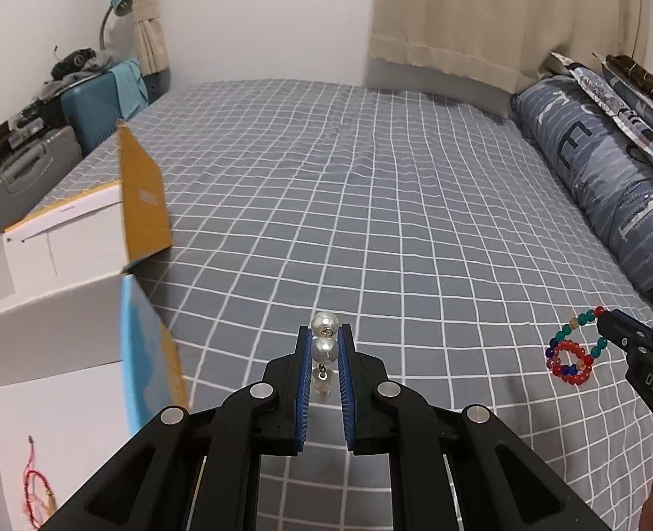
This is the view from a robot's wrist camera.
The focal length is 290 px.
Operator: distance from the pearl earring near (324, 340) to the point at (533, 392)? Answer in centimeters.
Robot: About 29.0 cm
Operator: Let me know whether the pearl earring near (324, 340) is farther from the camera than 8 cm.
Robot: Yes
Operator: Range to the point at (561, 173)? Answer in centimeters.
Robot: About 63.5 cm
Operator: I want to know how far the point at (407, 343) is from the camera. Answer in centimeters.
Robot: About 29.3 cm
